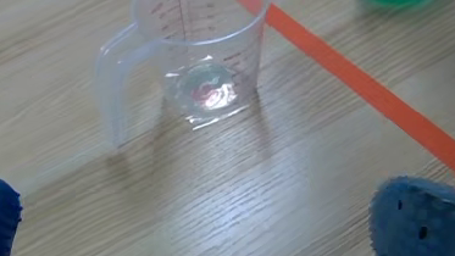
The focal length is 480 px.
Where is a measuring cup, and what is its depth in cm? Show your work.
Location: (215, 45)
Endpoints: (96, 67), (262, 27)
Apparent size = sqrt((262 - 96)**2 + (67 - 27)**2) = 171 px
Real size ~ 11.0 cm
Distance from the camera = focal length * real size / apparent size = 480 * 11.0 / 171 = 30.9 cm
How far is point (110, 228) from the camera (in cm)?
33.1
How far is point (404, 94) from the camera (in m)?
0.352
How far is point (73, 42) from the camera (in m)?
0.452
